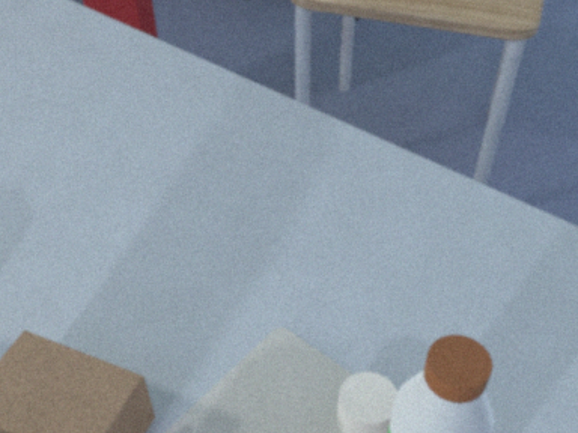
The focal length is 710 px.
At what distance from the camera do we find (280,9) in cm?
217.0

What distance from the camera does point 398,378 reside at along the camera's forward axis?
20.19 inches

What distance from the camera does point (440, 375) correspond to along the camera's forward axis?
1.071 ft

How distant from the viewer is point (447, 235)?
61.4cm

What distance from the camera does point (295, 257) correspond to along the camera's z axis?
1.955 ft

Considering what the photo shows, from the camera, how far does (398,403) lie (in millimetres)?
365

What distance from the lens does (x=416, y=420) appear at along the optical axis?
13.75 inches
